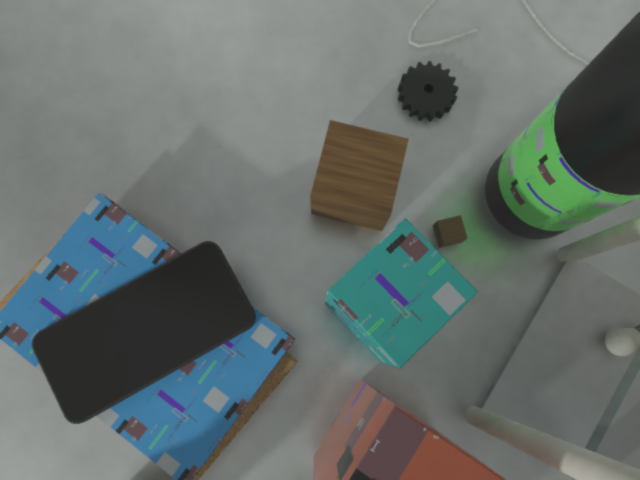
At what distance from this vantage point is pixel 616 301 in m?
0.50

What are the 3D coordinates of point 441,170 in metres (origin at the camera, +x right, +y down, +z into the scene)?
(0.110, -0.063, 0.528)

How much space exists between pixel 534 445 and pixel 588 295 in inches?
8.18

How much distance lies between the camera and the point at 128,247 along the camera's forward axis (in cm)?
44.8

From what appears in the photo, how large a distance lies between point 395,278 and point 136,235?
0.20 m

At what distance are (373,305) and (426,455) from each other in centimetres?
12.4

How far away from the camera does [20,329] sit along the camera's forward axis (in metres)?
0.44

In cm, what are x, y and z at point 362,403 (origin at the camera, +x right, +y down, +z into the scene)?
(2.8, 10.9, 38.9)

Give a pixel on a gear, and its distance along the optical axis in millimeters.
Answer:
(432, 83), 529 millimeters

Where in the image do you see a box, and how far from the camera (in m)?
(399, 295), 0.383 m

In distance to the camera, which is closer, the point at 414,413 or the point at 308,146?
the point at 414,413

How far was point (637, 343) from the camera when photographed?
1.548ft

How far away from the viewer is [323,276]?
1.674 feet

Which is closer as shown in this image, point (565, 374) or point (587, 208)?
point (587, 208)

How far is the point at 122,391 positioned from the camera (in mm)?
421

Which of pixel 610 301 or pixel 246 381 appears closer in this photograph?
pixel 246 381

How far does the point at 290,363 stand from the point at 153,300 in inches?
4.52

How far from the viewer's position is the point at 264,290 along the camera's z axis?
50.8 centimetres

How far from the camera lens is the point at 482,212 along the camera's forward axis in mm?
521
